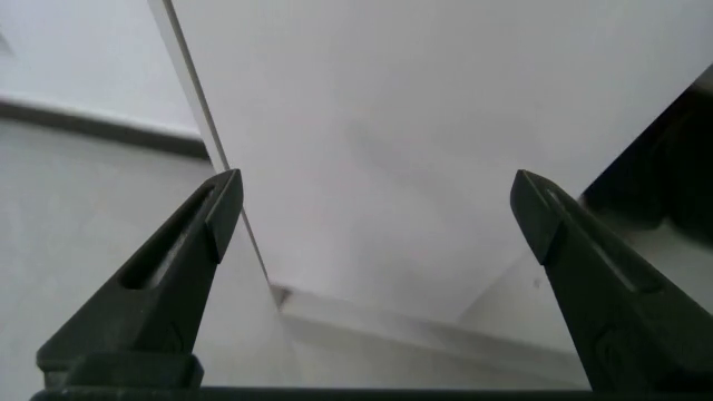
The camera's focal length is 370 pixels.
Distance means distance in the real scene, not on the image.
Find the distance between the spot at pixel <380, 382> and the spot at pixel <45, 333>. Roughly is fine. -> Approximately 49cm.
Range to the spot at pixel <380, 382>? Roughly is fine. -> It's about 49cm away.
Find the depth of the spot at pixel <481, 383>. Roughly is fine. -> The camera is 49cm from the spot at pixel <481, 383>.
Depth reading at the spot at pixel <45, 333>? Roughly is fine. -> That's 52cm.
